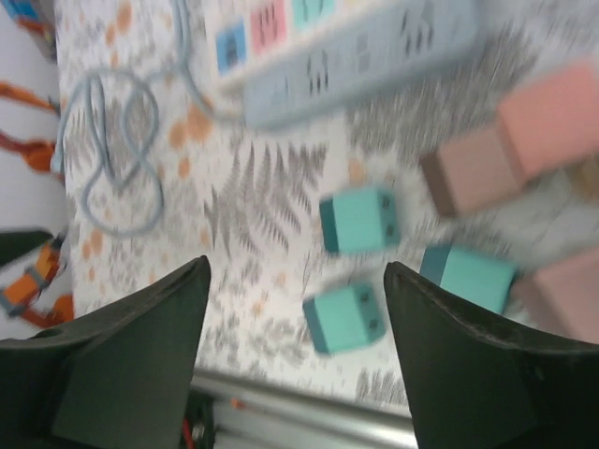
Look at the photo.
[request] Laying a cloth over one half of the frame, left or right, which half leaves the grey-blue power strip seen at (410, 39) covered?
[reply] right
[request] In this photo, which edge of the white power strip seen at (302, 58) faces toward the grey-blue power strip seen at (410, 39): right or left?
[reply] right
